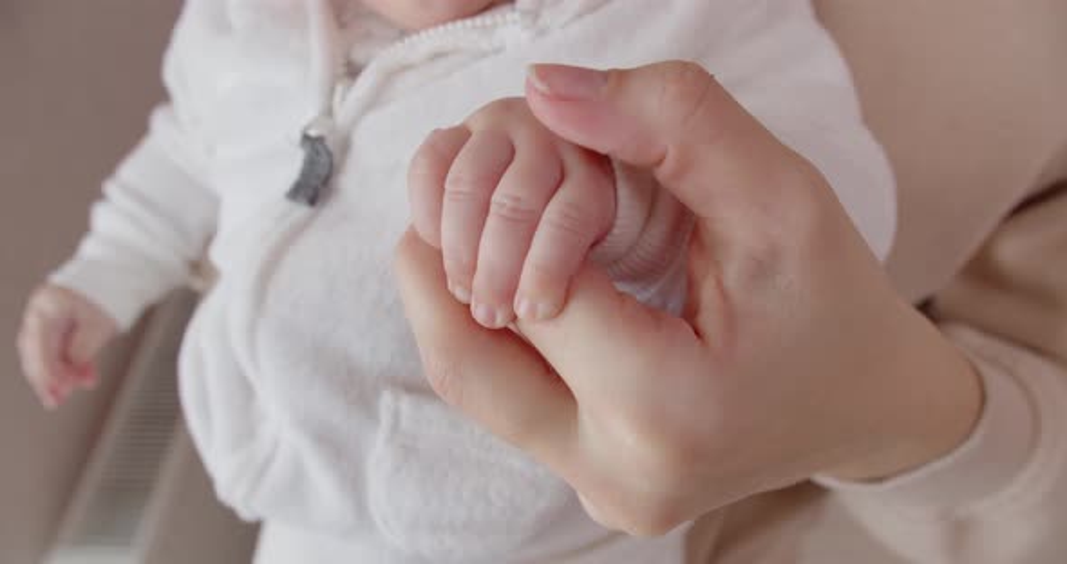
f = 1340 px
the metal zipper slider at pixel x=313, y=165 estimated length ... 2 cm
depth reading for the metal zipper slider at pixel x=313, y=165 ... 32 cm
